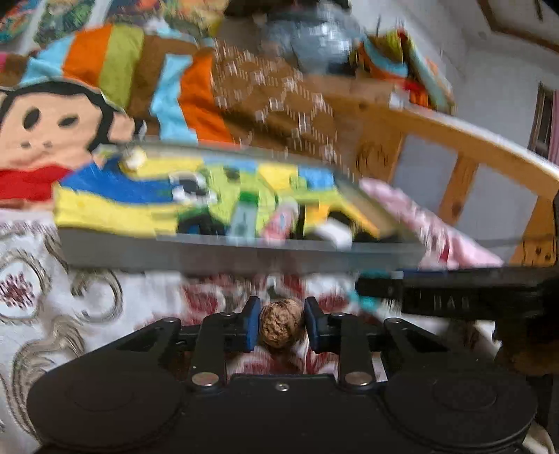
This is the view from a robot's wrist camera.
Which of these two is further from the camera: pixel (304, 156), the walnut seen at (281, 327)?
Pixel (304, 156).

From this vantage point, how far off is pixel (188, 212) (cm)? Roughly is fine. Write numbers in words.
Twenty-six centimetres.

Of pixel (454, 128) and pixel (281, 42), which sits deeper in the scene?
Pixel (281, 42).

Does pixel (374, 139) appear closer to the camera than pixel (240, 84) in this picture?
No.

